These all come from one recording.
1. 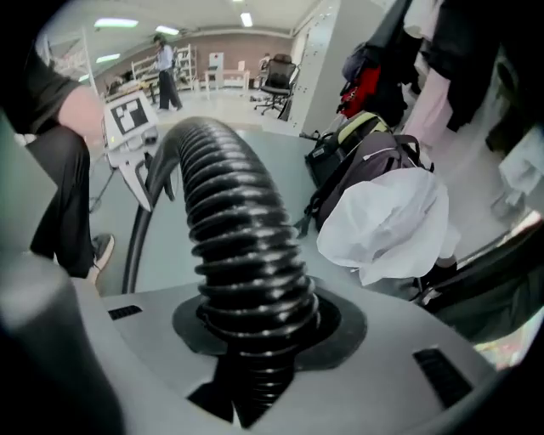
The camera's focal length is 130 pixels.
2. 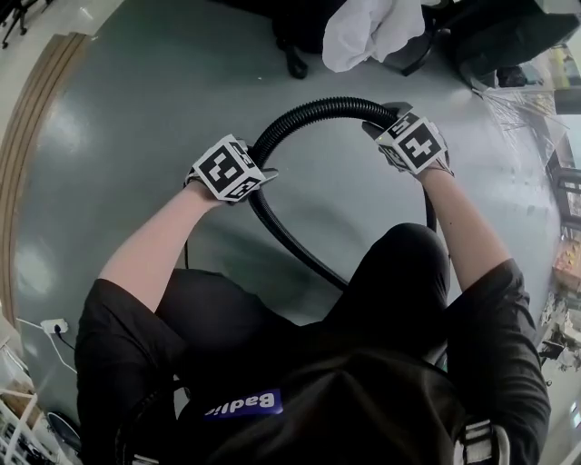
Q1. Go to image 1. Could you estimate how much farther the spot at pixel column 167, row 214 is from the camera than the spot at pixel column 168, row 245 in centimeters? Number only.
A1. 6.0

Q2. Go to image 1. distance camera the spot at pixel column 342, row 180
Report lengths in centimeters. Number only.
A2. 37.3

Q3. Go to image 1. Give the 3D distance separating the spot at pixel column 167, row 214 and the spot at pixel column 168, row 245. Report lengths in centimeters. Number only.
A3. 13.6

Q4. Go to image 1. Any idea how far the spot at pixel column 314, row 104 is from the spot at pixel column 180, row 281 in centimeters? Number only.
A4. 171.0

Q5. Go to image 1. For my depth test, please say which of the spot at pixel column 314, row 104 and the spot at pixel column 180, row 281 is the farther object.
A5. spot at pixel column 314, row 104

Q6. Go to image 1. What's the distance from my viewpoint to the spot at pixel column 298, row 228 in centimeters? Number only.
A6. 49.4

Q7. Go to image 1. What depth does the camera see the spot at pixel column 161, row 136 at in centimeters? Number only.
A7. 76.3

